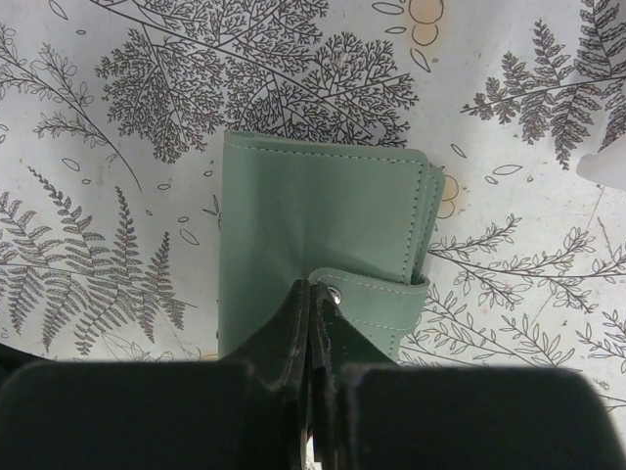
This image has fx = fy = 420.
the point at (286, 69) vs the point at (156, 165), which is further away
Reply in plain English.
My answer is the point at (156, 165).
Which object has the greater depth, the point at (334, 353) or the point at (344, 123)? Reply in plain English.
The more distant is the point at (344, 123).
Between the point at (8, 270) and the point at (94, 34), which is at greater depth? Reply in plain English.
It's the point at (8, 270).
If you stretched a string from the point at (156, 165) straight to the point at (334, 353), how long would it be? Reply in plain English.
Estimated: 12.4 centimetres.
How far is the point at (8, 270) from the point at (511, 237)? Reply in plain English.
23.3 centimetres or so.
